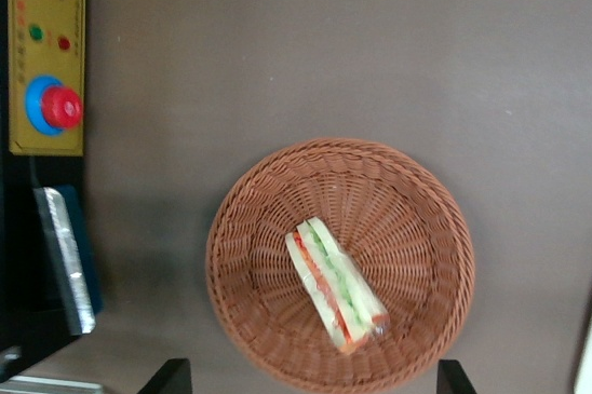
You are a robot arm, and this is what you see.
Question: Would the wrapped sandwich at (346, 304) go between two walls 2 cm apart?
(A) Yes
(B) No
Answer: B

